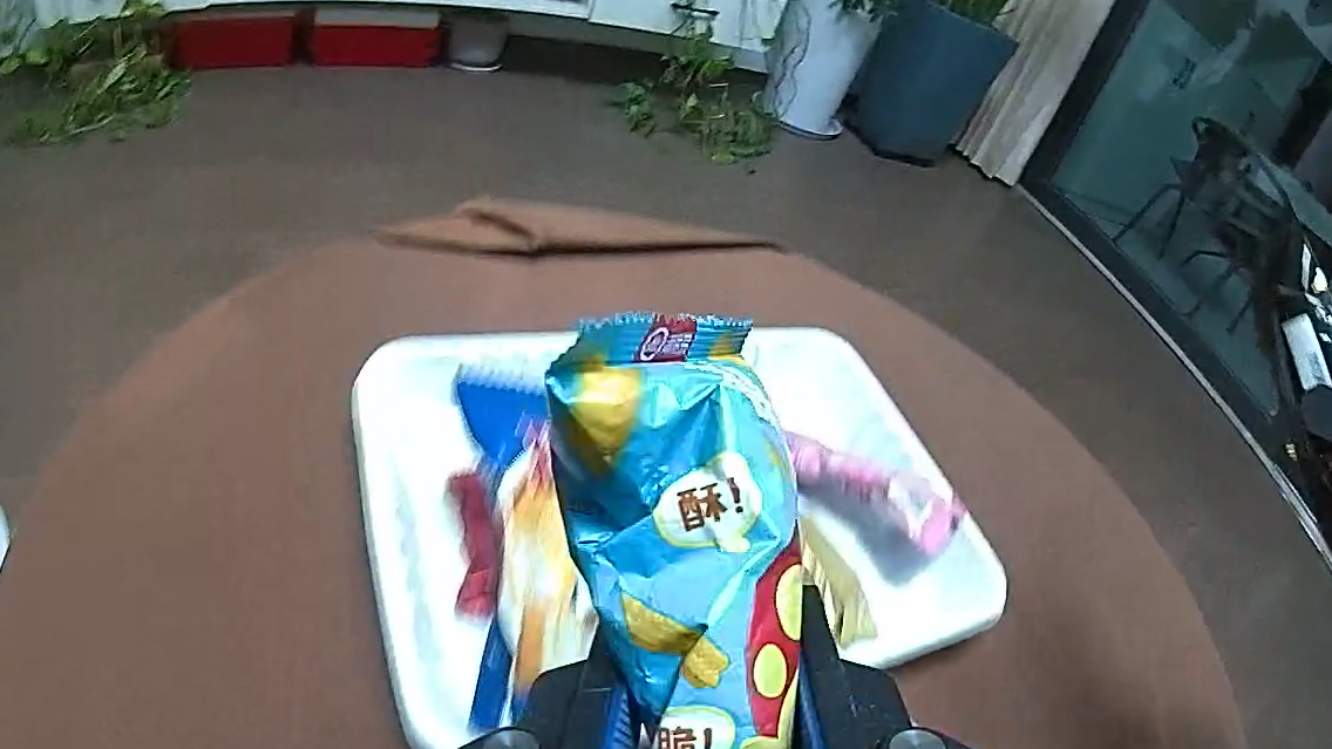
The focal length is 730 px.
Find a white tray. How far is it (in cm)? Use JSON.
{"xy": [412, 434], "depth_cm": 33.3}
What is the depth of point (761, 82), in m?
2.38
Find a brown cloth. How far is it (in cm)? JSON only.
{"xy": [183, 640], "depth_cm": 23.4}
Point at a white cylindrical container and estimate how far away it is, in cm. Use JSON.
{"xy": [822, 42], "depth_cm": 213.7}
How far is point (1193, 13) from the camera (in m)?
2.18
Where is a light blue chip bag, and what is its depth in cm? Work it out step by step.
Position in the image: (672, 465)
Endpoints: (604, 642), (799, 605)
Span in the image = √((799 - 604)² + (642 - 605)²) = 198 px
Real span ≈ 2.6 cm
Depth = focal length × real span / span in the image = 730 × 2.6 / 198 = 9.6 cm
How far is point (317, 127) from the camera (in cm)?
149.6
